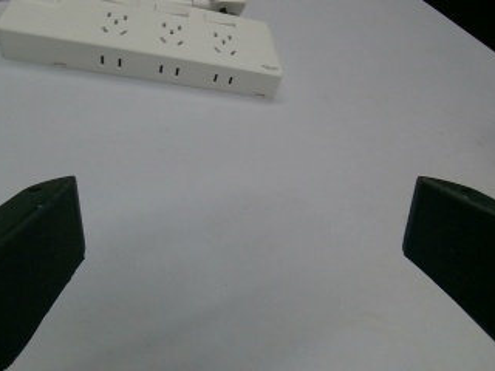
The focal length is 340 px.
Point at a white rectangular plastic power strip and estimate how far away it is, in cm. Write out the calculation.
Location: (172, 42)
Endpoints: (0, 16), (277, 58)
Size in pixels = sqrt((277 - 0)**2 + (58 - 16)**2) = 280 px
Physical size ~ 20.9 cm
Depth = focal length * physical size / size in pixels = 340 * 20.9 / 280 = 25.4 cm
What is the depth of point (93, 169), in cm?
20.4
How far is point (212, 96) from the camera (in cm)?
27.3
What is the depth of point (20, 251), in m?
0.068
